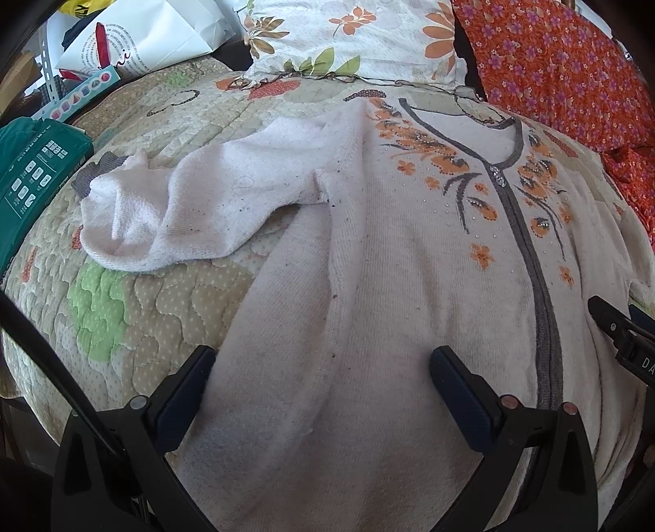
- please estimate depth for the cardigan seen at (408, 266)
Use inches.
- 5.3 inches
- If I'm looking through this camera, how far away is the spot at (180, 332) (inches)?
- 4.4 inches
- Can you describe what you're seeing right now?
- I see a pale zip-up top with orange floral decoration laid out on a patterned quilt, with patterned cushions and some packages behind it and black gripper parts in the foreground.
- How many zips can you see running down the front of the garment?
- Just one.
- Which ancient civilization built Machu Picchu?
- Machu Picchu was built by the Inca in the 15th century.
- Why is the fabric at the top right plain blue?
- It isn't plain blue; it's red or orange with a small flower pattern.
